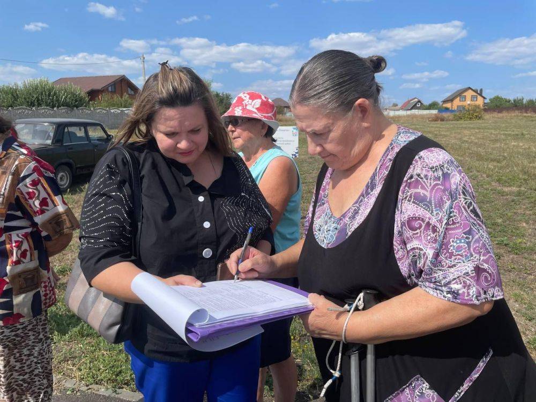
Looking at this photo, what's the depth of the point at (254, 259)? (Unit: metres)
2.04m.
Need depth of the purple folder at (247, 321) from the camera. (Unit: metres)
1.71m.
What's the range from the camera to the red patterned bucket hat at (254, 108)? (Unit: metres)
2.73m.
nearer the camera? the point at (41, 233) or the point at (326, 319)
The point at (326, 319).
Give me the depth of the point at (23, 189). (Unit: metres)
2.34m.
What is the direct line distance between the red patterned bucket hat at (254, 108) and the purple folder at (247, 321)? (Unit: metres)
1.25m.
